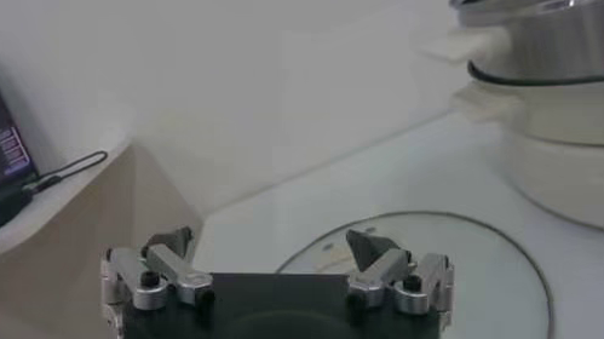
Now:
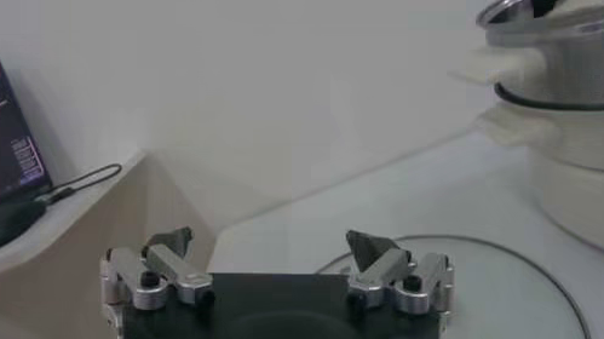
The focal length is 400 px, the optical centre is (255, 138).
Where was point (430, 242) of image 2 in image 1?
[413, 220]
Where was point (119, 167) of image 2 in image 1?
[105, 154]
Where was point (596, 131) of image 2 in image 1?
[558, 105]
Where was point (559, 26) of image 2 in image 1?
[525, 4]
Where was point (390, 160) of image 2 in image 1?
[372, 142]
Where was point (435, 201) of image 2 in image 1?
[414, 180]
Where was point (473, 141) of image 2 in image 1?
[452, 121]
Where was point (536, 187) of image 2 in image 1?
[507, 162]
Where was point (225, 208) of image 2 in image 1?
[212, 193]
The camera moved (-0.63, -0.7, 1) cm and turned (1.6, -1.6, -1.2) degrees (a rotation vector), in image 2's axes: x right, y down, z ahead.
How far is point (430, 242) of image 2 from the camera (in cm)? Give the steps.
Match in image 1: (413, 220)
Lens distortion: small
Corrected for the turn = (413, 220) rotated by (-1.6, 1.6, 1.2) degrees = (425, 236)
Parallax in y = 236 - 242 = -6 px, too small to triangulate
Depth by eye ≈ 45.5 cm
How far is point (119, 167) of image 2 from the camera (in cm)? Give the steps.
Match in image 1: (105, 154)
Lens distortion: small
Corrected for the turn = (105, 154) rotated by (-1.6, 1.6, 1.2) degrees = (117, 162)
Parallax in y = 162 - 167 = -5 px, too small to triangulate
Depth by eye ≈ 62.9 cm
